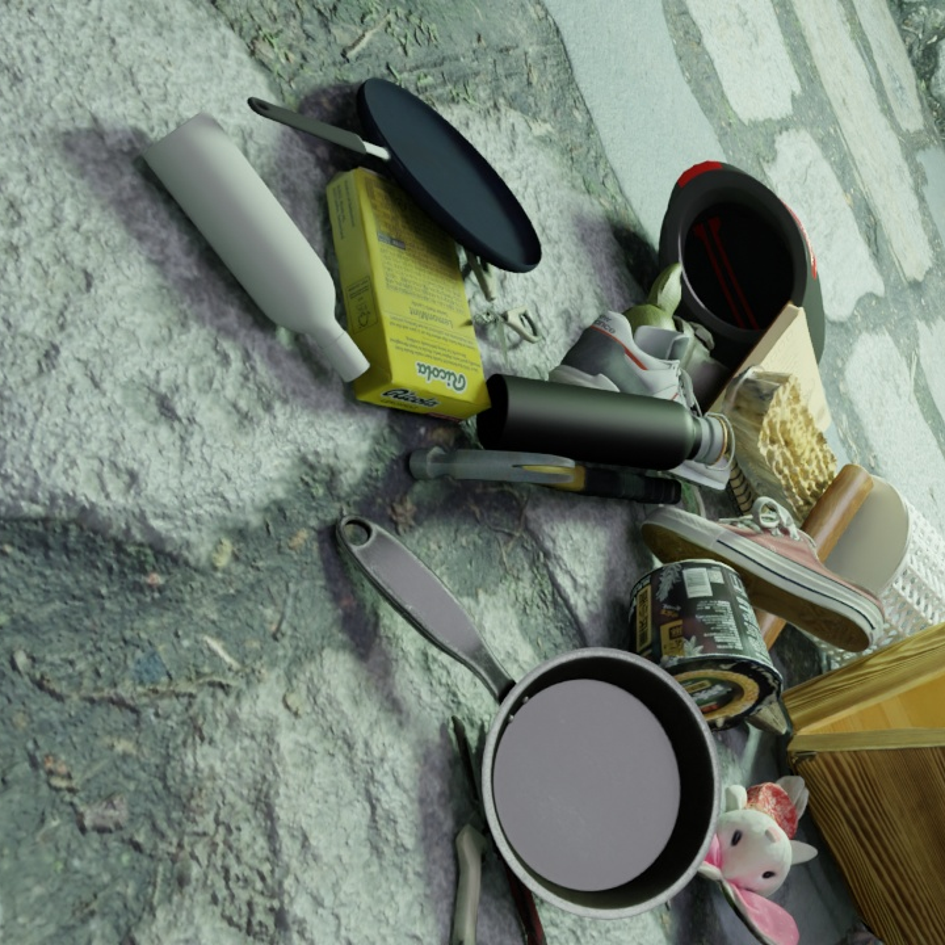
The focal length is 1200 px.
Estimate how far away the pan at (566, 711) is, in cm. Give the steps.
Edge pixels: (375, 525), (576, 915)
Actual size across the line of sight ≈ 31.1 cm
Size in pixels = √((576 - 375)² + (915 - 525)²) = 439 px
Depth = focal length × actual size / size in pixels = 1200 × 31.1 / 439 = 85.0 cm
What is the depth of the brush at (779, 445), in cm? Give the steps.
Edge pixels: (797, 378), (797, 522)
Actual size across the line of sight ≈ 14.5 cm
Size in pixels = 522 - 378 = 144 px
Depth = focal length × actual size / size in pixels = 1200 × 14.5 / 144 = 120.8 cm
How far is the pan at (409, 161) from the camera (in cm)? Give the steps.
Edge pixels: (253, 97), (524, 272)
Actual size across the line of sight ≈ 24.4 cm
Size in pixels = √((524 - 253)² + (272 - 97)²) = 323 px
Depth = focal length × actual size / size in pixels = 1200 × 24.4 / 323 = 90.7 cm
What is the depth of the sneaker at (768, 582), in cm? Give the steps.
Edge pixels: (651, 511), (882, 627)
Actual size across the line of sight ≈ 23.9 cm
Size in pixels = √((882 - 651)² + (627 - 511)²) = 258 px
Depth = focal length × actual size / size in pixels = 1200 × 23.9 / 258 = 111.2 cm
